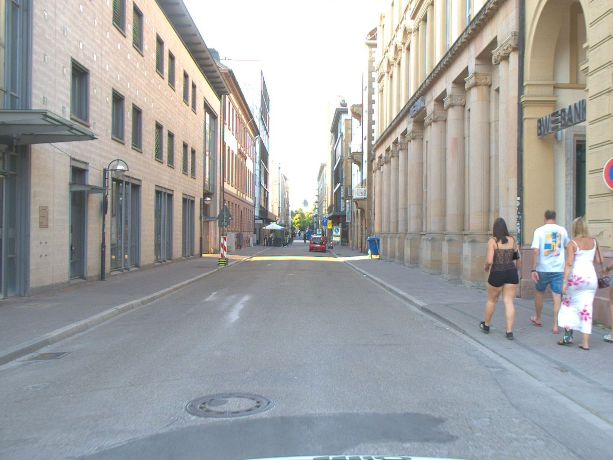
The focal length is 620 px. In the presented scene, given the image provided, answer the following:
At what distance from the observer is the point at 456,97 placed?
2048cm

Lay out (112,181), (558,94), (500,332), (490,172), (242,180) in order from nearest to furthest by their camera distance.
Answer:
(500,332) → (558,94) → (490,172) → (112,181) → (242,180)

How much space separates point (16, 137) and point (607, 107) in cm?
1221

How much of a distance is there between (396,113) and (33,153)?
23.1m

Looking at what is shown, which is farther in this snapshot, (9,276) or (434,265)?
(434,265)

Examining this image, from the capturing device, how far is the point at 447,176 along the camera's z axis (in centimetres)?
2336

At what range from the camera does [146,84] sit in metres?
25.1

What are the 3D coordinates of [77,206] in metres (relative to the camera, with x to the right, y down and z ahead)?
(-6.63, -0.65, 18.16)

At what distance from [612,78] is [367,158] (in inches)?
1560

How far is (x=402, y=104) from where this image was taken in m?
32.1

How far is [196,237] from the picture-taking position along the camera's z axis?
3652 centimetres

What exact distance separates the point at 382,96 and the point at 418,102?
50.9ft

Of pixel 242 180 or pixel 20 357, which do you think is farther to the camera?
pixel 242 180

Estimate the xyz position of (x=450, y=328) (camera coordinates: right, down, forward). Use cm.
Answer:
(223, 145, 952)

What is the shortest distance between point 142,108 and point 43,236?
405 inches

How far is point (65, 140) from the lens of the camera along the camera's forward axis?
14298mm

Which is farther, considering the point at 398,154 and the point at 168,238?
the point at 398,154

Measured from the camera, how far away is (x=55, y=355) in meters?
8.18

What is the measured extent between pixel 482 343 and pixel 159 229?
21923 millimetres

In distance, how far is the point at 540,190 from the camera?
45.4ft

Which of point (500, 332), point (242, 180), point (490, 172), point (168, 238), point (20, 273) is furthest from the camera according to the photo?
point (242, 180)

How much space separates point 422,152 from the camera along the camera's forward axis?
2791 cm

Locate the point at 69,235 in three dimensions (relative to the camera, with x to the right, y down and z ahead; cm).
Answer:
(-643, 14, 1705)
